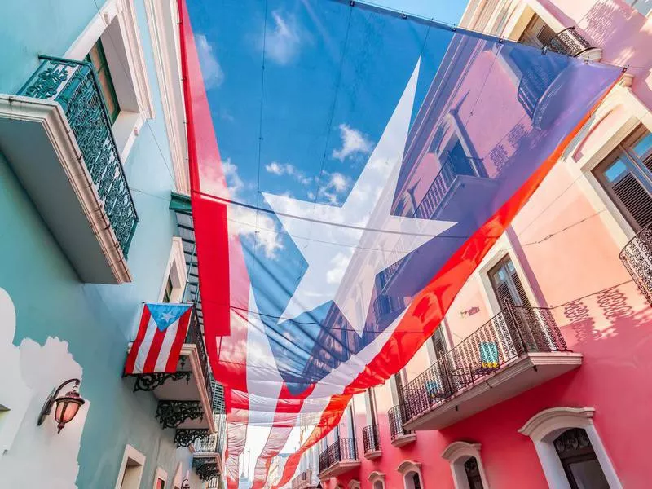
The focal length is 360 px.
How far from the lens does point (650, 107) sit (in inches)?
186

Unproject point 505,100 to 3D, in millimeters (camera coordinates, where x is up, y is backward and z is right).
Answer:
(1206, -3016, 1507)

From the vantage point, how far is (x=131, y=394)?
5254 millimetres

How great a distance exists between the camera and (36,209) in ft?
9.19

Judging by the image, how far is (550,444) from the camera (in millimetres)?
5762

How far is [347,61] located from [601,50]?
17.0 feet

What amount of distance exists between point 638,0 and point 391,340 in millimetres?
5909

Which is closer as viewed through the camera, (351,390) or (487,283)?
(351,390)

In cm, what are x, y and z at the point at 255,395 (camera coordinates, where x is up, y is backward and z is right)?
(-261, -621, -122)

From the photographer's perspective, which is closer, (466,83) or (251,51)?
(251,51)

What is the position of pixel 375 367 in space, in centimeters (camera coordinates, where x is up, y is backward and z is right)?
(-171, -500, 69)

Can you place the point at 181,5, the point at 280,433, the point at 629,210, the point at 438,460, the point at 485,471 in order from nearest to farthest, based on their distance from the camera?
1. the point at 181,5
2. the point at 629,210
3. the point at 485,471
4. the point at 438,460
5. the point at 280,433

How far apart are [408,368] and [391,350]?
6.82 metres

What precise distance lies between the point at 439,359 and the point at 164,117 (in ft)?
24.0

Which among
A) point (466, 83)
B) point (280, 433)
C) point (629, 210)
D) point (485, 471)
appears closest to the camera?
point (466, 83)

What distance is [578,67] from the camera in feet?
10.4

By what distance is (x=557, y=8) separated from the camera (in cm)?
670

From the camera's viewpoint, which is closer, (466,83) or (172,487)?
(466,83)

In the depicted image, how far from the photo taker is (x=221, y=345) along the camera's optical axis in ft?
14.6

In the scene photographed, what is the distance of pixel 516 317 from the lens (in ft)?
20.2

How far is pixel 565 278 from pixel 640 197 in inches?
63.4

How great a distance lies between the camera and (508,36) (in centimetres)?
760

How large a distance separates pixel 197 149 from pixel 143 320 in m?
3.34
